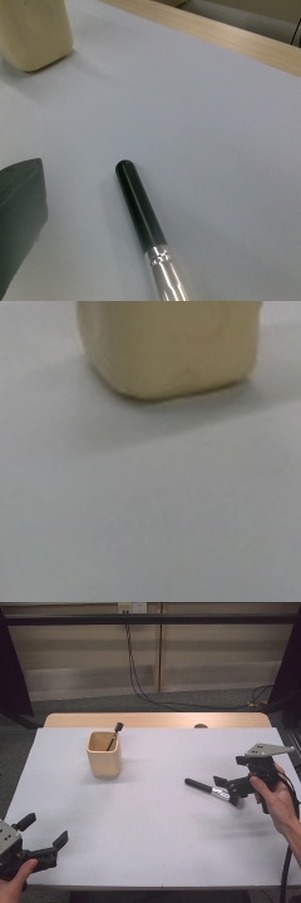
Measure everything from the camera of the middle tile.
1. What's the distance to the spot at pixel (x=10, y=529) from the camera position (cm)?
Close to 25.1 centimeters.
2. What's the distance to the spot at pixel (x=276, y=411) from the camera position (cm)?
Close to 32.0 centimeters.
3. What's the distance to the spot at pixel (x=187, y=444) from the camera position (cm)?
Close to 29.6 centimeters.
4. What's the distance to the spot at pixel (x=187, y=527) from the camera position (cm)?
Close to 25.0 centimeters.
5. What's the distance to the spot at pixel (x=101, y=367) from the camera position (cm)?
Close to 32.7 centimeters.
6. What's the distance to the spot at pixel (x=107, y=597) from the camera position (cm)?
Close to 22.1 centimeters.
